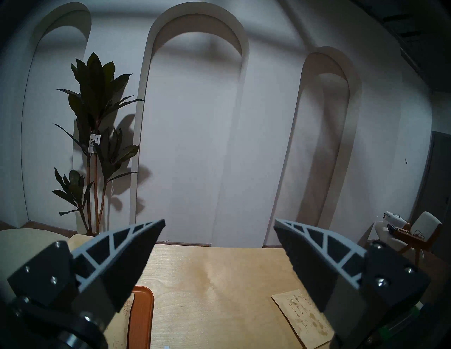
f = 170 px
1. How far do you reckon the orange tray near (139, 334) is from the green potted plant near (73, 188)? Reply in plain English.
About 1.054 metres, straight-line.
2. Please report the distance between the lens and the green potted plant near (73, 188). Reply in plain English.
Estimated at 0.948 metres.
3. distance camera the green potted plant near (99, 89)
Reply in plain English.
I'd estimate 0.914 metres.
